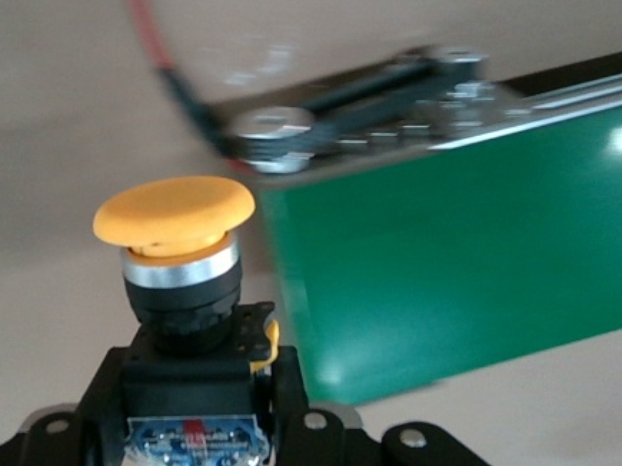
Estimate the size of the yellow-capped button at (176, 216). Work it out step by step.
Physical span ≈ 3.9 cm
Edge pixels: (94, 233), (254, 201)
Span in the image = sqrt((254 - 94)^2 + (233 - 201)^2) = 163 px
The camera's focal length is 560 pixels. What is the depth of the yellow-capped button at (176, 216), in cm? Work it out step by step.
Depth = focal length * physical span / span in the image = 560 * 3.9 / 163 = 13.4 cm
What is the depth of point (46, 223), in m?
0.304
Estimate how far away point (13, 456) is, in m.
0.113
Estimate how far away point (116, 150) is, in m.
0.292
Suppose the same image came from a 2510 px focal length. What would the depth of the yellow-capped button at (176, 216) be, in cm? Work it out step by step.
Depth = focal length * physical span / span in the image = 2510 * 3.9 / 163 = 60.1 cm
